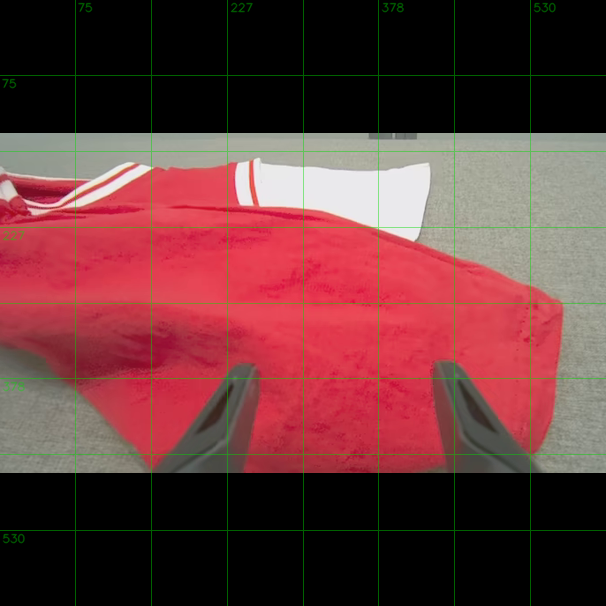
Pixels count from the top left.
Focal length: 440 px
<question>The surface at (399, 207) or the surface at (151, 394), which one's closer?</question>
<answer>surface at (151, 394)</answer>
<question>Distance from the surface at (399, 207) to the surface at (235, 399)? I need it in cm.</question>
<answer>22</answer>
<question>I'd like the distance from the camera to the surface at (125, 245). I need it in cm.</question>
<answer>22</answer>
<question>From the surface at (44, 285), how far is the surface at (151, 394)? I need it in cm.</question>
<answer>8</answer>
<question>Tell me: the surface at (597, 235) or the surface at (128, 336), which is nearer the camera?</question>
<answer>surface at (128, 336)</answer>
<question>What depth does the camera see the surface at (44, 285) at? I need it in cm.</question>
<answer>22</answer>
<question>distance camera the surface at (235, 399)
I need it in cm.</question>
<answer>9</answer>
